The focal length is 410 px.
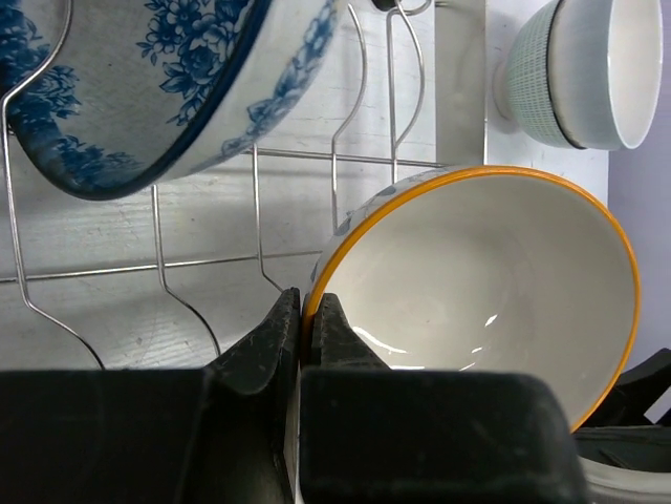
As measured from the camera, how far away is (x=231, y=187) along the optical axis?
0.662 ft

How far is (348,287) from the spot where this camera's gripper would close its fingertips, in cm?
1.5

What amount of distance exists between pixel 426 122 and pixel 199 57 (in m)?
0.192

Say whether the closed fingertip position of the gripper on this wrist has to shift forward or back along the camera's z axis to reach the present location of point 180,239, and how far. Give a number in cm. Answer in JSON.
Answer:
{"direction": "forward", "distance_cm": 3.9}

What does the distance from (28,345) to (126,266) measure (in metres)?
0.046

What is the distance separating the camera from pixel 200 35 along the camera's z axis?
12.7 cm

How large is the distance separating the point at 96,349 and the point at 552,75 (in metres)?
0.306

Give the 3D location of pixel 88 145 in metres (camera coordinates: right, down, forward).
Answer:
(-0.063, -0.029, 0.108)

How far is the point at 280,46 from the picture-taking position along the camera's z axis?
68 mm

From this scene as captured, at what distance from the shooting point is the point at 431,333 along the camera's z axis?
0.168 metres

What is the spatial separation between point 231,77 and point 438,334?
134 millimetres

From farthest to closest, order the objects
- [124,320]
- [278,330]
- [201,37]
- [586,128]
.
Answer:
[586,128] → [124,320] → [201,37] → [278,330]

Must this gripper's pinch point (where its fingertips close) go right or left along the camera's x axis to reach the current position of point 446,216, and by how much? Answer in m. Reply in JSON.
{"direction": "right", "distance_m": 0.049}

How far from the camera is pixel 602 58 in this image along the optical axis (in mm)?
241

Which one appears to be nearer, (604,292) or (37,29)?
(37,29)

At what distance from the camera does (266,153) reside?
0.212 m

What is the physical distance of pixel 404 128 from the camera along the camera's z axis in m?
0.271

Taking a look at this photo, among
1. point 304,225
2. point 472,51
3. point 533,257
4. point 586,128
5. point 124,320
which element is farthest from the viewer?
point 472,51

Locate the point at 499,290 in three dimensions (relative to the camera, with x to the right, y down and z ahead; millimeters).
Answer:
(69, 14, 165)

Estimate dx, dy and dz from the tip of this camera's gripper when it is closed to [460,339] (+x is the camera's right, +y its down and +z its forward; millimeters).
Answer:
(60, 18, 19)

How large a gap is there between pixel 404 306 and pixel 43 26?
0.488ft

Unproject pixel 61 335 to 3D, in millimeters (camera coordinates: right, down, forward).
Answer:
(-106, 32, 162)

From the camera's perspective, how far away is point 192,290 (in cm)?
19.4

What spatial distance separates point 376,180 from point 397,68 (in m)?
0.074

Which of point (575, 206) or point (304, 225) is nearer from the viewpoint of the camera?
point (575, 206)

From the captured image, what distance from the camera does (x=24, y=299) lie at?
0.506 feet

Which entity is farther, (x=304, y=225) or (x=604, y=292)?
(x=304, y=225)
